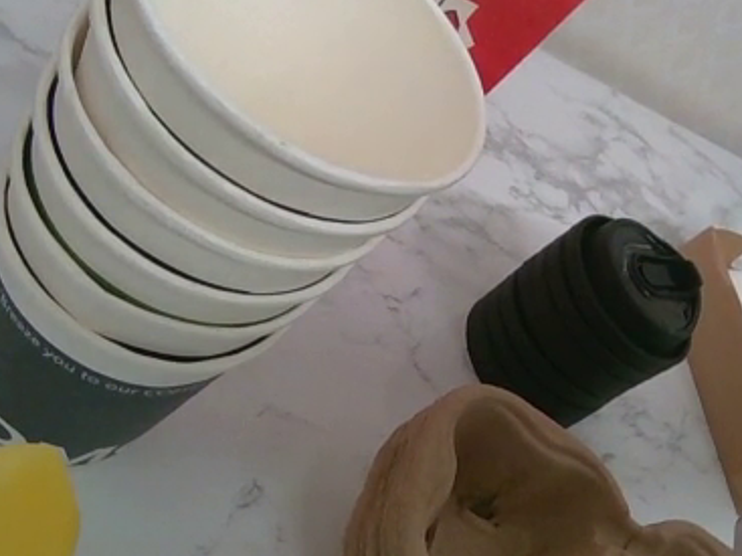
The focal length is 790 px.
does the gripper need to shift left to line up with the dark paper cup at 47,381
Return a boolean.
true
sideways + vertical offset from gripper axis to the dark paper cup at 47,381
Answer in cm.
It's 11.6cm to the left and 6.5cm down.
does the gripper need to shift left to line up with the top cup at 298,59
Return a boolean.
true
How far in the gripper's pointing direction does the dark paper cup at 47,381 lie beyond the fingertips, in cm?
About 9.8cm, forward only.
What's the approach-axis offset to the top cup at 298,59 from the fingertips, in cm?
14.1cm from the fingertips.
